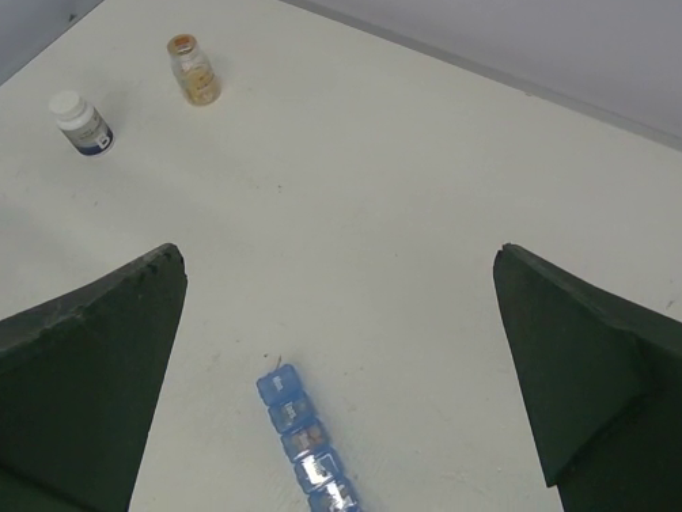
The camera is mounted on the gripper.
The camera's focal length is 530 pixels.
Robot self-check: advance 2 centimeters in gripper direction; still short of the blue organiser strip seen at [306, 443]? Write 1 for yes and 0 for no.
1
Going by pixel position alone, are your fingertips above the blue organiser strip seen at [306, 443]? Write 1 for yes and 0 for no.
1
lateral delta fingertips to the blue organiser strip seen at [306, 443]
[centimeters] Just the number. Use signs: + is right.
-3.5
